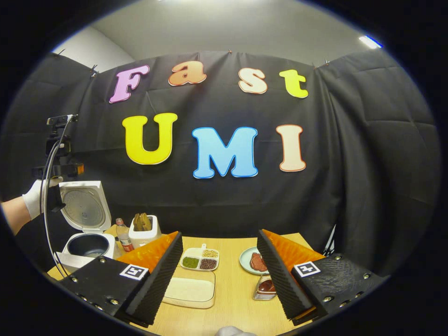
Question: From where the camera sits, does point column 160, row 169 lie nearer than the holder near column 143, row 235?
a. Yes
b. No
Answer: b.

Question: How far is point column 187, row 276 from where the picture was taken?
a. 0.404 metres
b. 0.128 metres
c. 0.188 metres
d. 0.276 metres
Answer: a.

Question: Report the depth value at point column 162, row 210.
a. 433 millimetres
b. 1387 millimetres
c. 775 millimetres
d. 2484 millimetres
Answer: c.

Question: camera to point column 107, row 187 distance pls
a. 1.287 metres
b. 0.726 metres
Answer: b.

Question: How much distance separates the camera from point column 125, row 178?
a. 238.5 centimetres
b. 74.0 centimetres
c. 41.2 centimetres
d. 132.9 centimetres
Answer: b.

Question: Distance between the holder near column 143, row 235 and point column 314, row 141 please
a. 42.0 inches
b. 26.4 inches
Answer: a.

